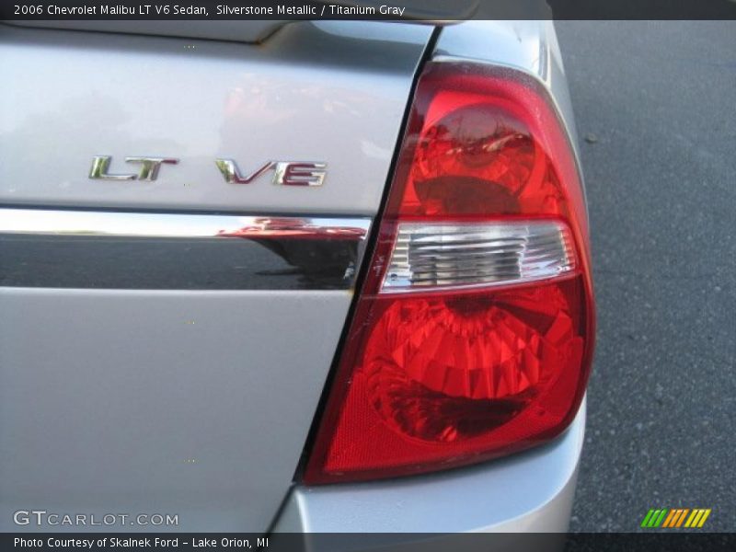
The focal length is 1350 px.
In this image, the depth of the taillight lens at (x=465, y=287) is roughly 1.2 m.
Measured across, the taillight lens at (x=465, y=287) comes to 0.2 m.
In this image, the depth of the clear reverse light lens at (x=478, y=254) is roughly 1.2 m.
